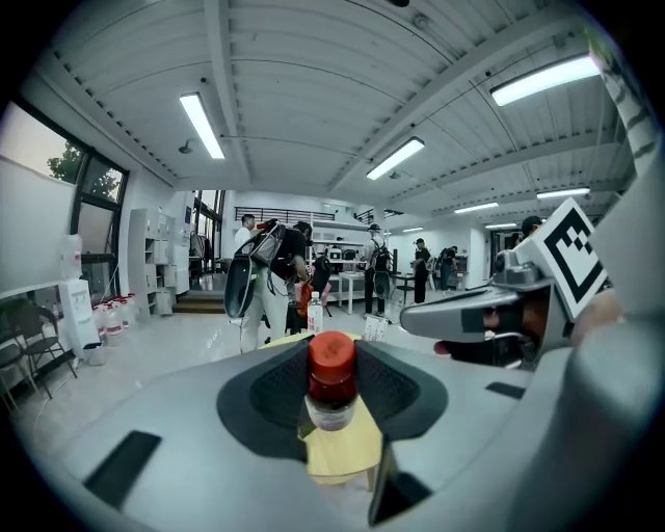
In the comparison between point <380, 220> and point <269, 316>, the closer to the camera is point <269, 316>.
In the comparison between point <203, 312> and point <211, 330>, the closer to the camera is point <211, 330>.
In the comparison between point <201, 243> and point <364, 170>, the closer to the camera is point <364, 170>.
